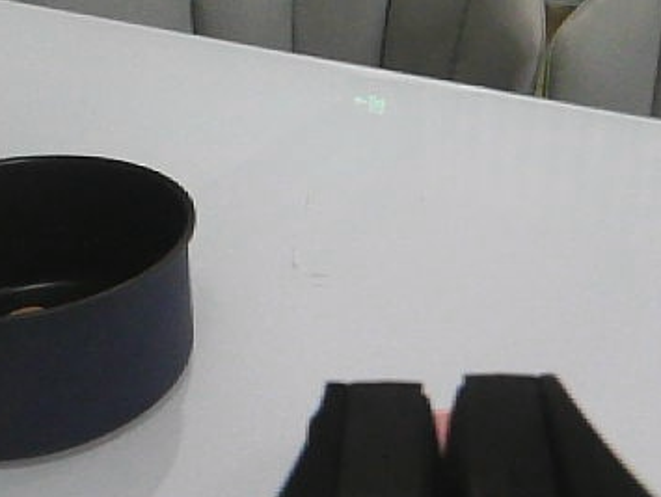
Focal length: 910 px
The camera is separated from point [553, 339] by fifty-four centimetres.
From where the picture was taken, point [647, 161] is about seventy-six centimetres away.
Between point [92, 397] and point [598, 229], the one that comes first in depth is point [92, 397].
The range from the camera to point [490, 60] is one hundred eleven centimetres.
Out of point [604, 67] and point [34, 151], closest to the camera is point [34, 151].
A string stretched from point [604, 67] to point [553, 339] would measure sixty-two centimetres.
